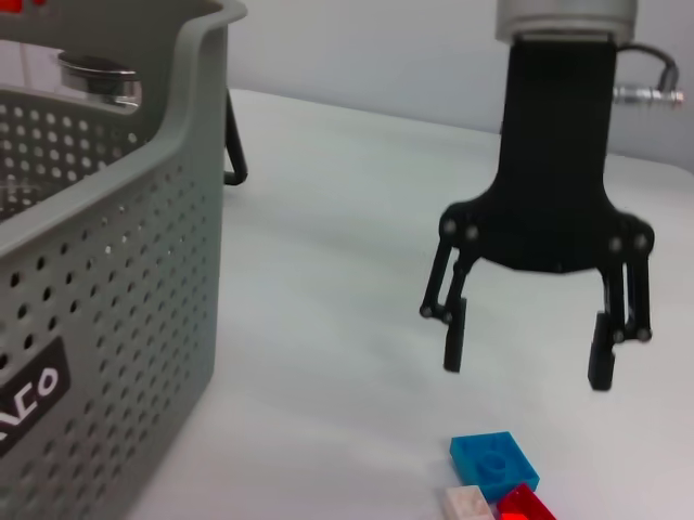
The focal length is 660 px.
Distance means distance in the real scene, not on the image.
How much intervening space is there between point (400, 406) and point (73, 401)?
0.608 feet

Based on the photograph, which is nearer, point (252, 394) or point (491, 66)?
point (252, 394)

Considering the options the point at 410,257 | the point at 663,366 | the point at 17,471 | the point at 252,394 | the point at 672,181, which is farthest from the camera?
the point at 672,181

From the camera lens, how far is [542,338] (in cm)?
42.0

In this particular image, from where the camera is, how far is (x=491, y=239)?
0.948ft

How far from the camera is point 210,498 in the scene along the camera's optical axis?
0.291 metres

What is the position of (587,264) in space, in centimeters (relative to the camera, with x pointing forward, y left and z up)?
(27.8, -10.3, 0.0)

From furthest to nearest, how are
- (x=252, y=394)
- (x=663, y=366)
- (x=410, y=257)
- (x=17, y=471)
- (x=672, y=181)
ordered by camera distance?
(x=672, y=181) → (x=410, y=257) → (x=663, y=366) → (x=252, y=394) → (x=17, y=471)

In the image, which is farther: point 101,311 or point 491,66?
point 491,66

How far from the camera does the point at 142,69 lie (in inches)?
12.63

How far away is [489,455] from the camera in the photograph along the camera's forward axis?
0.316 m

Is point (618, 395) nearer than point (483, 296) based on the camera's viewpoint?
Yes

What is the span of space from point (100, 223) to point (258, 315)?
214 mm

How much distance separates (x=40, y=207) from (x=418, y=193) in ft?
1.510

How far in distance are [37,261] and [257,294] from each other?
25.7 cm

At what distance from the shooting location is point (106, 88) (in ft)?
1.578

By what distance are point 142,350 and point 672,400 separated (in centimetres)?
29.6

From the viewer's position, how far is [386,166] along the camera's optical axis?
0.662 m

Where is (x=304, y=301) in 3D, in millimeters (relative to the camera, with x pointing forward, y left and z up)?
(434, 24, -25)

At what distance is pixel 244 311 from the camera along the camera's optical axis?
41.8 cm

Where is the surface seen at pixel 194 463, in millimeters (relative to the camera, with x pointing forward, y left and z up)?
(307, 67, -92)

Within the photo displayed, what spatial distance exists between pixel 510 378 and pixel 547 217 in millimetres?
137

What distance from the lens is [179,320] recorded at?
0.283 metres
